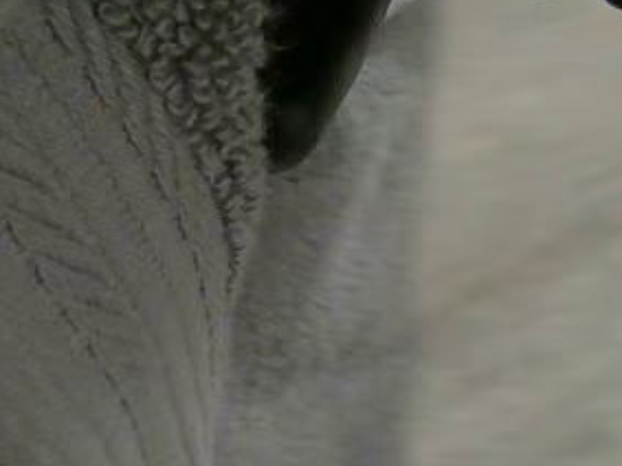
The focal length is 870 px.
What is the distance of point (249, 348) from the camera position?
2.182ft

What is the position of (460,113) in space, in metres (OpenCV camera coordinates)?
(0.120, -0.097, 0.708)

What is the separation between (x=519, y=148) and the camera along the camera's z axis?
68.1cm

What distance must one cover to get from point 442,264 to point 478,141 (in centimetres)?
10.9

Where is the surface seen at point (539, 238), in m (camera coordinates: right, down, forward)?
(0.168, 0.004, 0.646)

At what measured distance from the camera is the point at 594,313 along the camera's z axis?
2.011 feet

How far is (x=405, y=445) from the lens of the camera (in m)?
0.604

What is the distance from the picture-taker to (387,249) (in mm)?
671

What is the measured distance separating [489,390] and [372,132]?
234mm

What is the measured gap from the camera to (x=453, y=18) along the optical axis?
0.748 metres

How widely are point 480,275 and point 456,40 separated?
21.5 centimetres

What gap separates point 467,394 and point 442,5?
13.55 inches

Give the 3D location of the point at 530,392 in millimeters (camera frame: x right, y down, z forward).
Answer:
(150, 110, 600)

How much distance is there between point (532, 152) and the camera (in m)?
0.678

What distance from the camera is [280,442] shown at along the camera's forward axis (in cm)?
62.5

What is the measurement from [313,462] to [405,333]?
0.377ft

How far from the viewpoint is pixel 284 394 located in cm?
64.0
